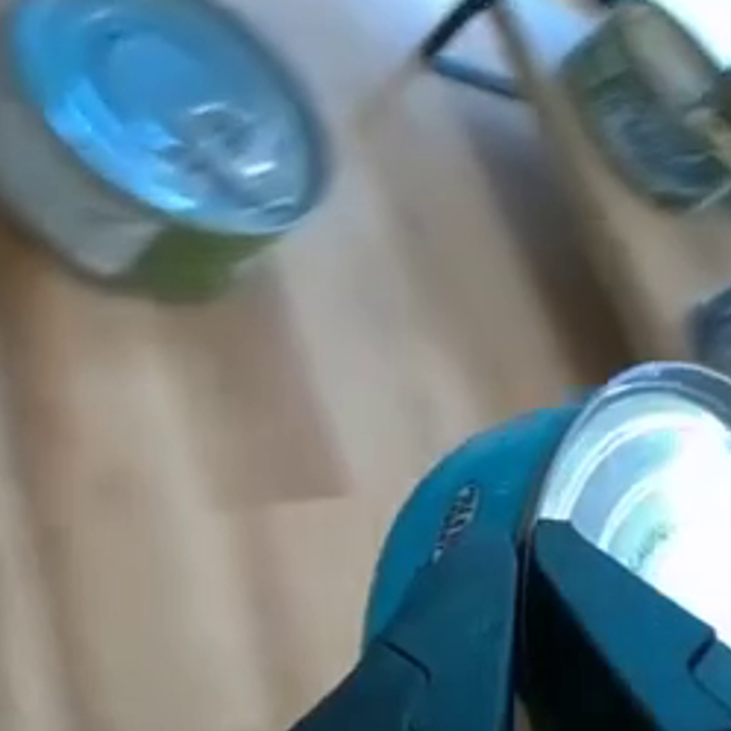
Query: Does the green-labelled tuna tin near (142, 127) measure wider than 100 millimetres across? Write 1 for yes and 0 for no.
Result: 0
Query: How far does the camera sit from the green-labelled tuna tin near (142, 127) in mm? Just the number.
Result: 220
